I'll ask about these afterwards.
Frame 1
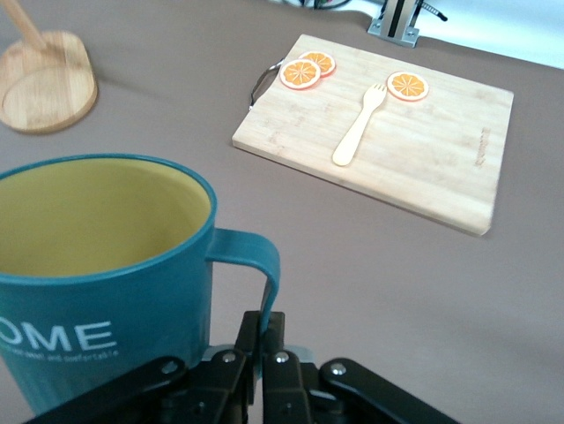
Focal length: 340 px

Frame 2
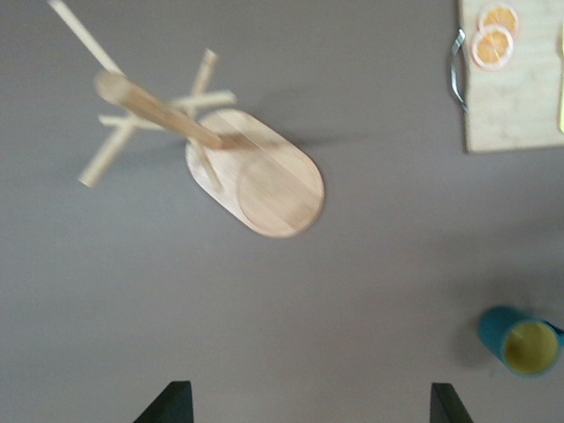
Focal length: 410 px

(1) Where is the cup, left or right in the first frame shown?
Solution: left
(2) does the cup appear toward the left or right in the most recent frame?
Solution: right
